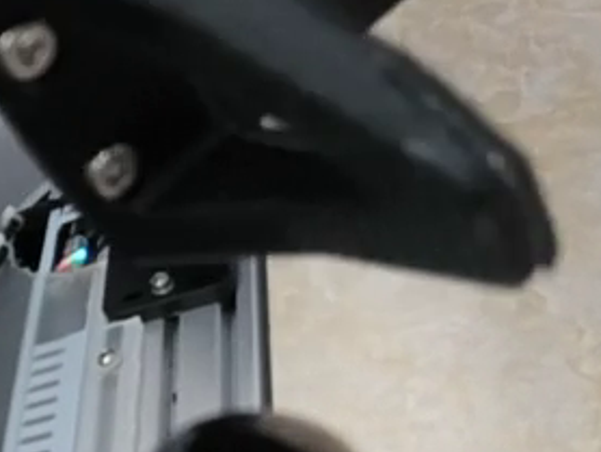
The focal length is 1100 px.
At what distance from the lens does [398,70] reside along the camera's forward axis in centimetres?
8.9

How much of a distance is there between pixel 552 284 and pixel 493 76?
0.16 m

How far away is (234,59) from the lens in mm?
94

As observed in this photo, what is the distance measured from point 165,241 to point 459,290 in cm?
36.3

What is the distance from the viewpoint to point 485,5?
0.66 metres

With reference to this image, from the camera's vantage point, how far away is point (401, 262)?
10.6 centimetres

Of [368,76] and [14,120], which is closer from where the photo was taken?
[368,76]

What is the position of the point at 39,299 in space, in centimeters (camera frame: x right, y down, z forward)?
(-14.0, 4.0, 58.2)

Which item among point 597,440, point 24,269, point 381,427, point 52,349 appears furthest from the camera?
point 24,269

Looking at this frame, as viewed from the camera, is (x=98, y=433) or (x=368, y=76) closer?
(x=368, y=76)

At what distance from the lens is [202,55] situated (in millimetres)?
98

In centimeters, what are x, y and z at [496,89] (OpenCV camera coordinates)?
(10.6, -7.3, 58.9)

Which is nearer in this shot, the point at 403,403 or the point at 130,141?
the point at 130,141

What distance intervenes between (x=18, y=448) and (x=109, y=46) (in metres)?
0.41

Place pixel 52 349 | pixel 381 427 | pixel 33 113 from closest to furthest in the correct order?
pixel 33 113 < pixel 381 427 < pixel 52 349

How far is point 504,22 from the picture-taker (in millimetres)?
633

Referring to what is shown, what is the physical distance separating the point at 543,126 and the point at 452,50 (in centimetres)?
10.0

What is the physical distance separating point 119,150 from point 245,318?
1.279 feet

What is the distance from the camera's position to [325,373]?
0.48 m

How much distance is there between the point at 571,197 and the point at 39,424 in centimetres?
27.2

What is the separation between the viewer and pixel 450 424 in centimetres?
43.7

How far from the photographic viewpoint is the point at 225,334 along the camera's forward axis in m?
0.52

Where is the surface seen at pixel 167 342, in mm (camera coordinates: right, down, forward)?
(-64, 57, 529)
